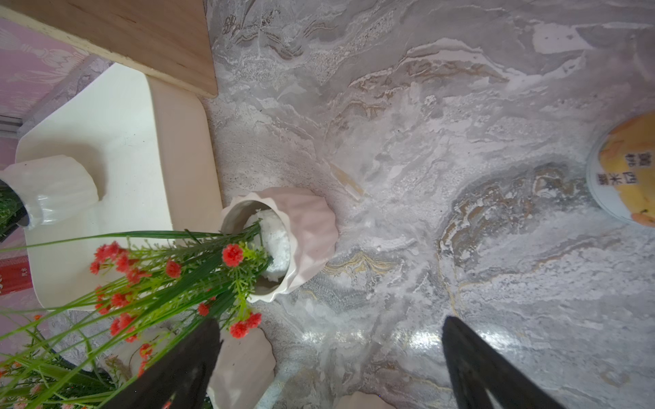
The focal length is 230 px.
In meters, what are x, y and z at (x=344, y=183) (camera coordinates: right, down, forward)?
(0.017, -0.017, 0.238)

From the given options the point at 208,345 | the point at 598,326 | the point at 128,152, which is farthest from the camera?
the point at 128,152

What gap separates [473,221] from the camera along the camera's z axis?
0.639 feet

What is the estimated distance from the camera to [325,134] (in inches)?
9.57

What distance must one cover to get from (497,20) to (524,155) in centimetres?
10.2

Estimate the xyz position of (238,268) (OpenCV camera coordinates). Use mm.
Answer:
(-60, 43, 155)

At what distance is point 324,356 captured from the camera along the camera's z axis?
0.848 ft

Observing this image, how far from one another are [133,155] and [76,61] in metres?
0.263

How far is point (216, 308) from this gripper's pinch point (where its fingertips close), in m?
0.102

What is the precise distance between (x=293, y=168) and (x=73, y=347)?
1.962ft

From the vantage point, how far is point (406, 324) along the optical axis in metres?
0.222

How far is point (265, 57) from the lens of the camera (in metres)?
0.266

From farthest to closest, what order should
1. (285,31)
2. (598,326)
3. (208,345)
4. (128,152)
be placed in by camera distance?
(128,152), (285,31), (598,326), (208,345)

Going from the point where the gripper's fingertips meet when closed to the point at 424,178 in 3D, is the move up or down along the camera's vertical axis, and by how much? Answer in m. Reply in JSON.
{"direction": "up", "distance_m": 0.070}

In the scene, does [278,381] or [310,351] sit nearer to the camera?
[310,351]

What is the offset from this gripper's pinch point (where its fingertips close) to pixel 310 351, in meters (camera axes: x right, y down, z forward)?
(-0.020, 0.112, 0.170)

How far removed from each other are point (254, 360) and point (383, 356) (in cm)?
14.5

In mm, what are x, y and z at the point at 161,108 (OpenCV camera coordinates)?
(-173, -89, 238)

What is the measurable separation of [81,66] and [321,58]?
20.01 inches

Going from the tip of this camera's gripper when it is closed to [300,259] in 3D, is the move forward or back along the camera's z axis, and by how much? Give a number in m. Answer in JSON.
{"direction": "forward", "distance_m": 0.086}

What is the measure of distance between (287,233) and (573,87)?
236 mm

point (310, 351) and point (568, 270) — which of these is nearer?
point (568, 270)

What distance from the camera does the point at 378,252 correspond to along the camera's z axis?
22.8cm

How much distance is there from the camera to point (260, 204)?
0.205 metres

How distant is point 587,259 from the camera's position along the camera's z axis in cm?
16.8

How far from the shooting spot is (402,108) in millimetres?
212

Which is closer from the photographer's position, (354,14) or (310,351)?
(354,14)
